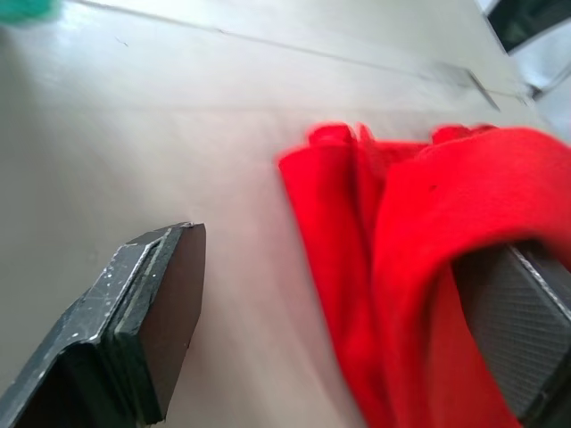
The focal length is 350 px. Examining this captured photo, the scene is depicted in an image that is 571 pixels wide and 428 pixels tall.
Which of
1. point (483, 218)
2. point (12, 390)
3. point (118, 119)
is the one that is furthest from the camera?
point (118, 119)

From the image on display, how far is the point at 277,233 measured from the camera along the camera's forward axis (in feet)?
0.394

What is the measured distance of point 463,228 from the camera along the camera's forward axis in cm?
7.8

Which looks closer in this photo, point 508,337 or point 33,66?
point 508,337

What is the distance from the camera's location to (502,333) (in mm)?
69

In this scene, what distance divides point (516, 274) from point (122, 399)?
0.251 feet

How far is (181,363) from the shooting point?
75 mm

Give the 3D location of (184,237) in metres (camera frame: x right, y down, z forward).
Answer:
(-0.023, 0.006, 0.079)

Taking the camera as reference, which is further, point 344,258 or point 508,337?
point 344,258

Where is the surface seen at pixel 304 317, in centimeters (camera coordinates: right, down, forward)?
(0.6, 3.3, 11.1)

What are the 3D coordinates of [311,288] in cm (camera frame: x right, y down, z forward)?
(0.9, 2.5, 11.6)

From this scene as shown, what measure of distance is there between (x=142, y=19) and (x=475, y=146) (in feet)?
0.409

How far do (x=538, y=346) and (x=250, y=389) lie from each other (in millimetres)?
66

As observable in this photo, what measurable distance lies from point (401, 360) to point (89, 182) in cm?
9.5

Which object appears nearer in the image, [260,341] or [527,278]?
[527,278]

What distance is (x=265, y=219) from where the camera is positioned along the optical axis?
120mm

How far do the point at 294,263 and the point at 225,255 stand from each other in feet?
0.082

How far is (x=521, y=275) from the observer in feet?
0.216

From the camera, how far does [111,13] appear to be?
123mm

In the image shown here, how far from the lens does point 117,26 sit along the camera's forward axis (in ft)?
0.402

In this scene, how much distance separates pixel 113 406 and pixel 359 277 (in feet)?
0.253

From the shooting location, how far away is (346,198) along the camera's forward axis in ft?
0.406

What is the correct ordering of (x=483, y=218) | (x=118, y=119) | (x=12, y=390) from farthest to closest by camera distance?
(x=118, y=119)
(x=483, y=218)
(x=12, y=390)
